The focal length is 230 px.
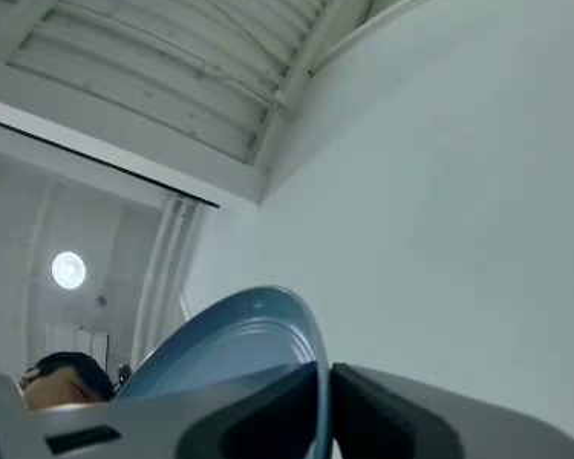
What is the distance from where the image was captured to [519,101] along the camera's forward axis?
1.110ft

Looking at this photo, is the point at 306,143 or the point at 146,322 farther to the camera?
the point at 146,322

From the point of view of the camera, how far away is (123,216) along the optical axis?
322.7 centimetres

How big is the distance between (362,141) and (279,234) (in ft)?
1.804

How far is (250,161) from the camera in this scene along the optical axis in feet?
5.057

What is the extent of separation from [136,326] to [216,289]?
8.000 ft

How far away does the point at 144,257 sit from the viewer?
11.041 feet

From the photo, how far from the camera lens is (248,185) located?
1385 mm

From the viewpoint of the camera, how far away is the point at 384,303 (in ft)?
1.640

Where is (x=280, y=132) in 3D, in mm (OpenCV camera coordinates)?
(-54, -661, 1533)

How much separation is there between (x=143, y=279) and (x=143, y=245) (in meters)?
0.511

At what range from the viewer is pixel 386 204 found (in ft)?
1.974

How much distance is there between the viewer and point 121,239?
322.9 centimetres

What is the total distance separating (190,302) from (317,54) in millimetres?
2702

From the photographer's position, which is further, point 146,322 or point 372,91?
point 146,322

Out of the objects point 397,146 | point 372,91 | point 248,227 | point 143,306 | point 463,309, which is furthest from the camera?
point 143,306

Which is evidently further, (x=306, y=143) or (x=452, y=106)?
(x=306, y=143)

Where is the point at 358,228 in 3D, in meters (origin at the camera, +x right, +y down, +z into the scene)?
(0.214, -0.004, 0.664)

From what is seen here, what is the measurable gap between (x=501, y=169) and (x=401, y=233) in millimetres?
277

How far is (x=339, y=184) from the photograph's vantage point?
82.5 centimetres

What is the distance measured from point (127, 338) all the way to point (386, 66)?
177.17 inches

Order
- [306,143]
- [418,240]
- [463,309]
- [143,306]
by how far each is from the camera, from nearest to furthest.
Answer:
[463,309] < [418,240] < [306,143] < [143,306]

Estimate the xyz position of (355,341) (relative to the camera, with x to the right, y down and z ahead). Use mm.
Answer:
(172, 292, 532)
